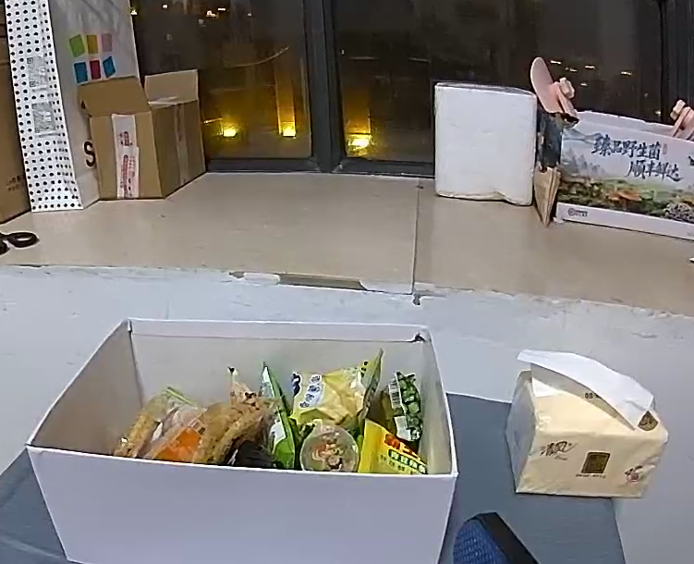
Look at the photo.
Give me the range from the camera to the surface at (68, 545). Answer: Around 35.3 cm
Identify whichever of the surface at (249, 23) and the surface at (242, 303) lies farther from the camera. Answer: The surface at (249, 23)
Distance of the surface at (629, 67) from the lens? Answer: Around 93.8 cm
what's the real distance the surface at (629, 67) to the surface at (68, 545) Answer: Around 113.5 cm
